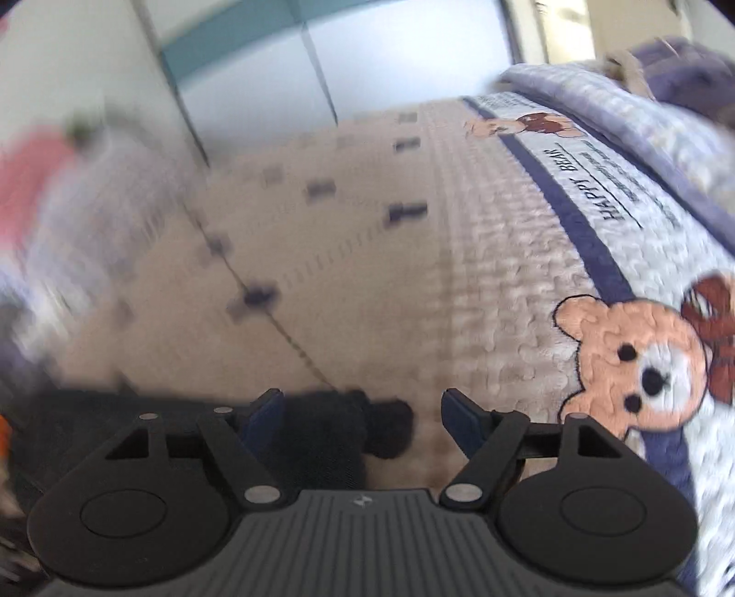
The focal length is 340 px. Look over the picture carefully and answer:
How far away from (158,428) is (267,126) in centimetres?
176.8

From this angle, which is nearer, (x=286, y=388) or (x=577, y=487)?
(x=577, y=487)

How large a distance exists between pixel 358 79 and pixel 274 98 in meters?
0.42

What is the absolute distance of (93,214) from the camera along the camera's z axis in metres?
0.62

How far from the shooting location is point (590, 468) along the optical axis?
0.183 ft

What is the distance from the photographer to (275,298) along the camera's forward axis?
1.110 feet

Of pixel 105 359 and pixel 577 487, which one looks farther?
pixel 105 359

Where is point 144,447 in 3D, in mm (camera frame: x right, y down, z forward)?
(-58, 36, 73)

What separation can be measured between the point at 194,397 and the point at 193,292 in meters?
0.18

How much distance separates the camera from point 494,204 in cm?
36.5

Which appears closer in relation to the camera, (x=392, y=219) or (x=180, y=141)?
(x=392, y=219)

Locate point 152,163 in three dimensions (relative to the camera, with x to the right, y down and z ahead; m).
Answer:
(-0.620, -0.439, 0.801)

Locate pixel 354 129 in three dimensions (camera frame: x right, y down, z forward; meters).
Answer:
(-0.020, -0.493, 0.831)

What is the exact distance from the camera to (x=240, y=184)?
2.376 feet

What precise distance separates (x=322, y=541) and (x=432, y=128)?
0.78 m

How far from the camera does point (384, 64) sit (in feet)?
4.01

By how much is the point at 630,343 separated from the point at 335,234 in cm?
33.3

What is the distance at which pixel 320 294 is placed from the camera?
32.2cm

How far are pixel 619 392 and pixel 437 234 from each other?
238 millimetres

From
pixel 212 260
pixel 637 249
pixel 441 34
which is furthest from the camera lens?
pixel 441 34

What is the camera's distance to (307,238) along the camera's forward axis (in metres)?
0.42

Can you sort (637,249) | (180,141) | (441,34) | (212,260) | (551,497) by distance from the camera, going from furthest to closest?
(180,141) > (441,34) > (212,260) > (637,249) > (551,497)

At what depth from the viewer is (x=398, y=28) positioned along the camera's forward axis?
1.09m
